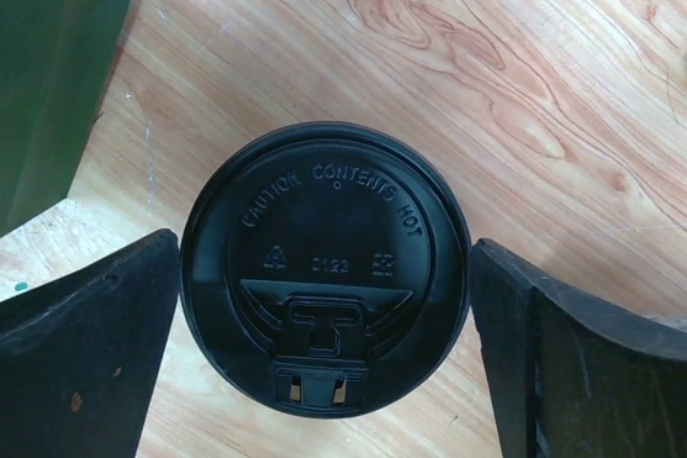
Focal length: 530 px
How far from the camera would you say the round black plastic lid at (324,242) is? Depth: 143 millimeters.
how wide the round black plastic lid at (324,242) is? About 77 millimeters across.
